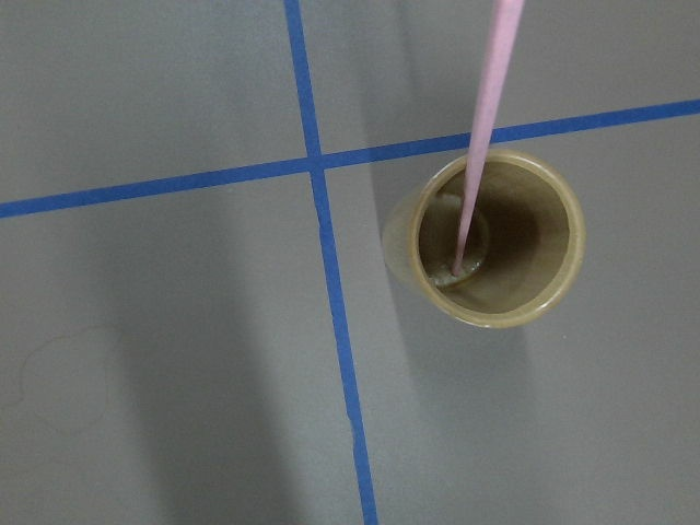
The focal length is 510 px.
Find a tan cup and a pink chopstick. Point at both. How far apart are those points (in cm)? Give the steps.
Tan cup: at (523, 256), depth: about 28.7 cm
Pink chopstick: at (499, 70), depth: about 16.8 cm
Difference across the image: about 7.8 cm
Depth difference = 28.7 - 16.8 = 11.9 cm
Distance = sqrt(difference across the image^2 + depth difference^2) = sqrt(7.8^2 + 11.9^2) = 14.2 cm
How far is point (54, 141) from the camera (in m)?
0.344
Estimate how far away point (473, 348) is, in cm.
36.2
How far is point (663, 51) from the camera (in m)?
0.355
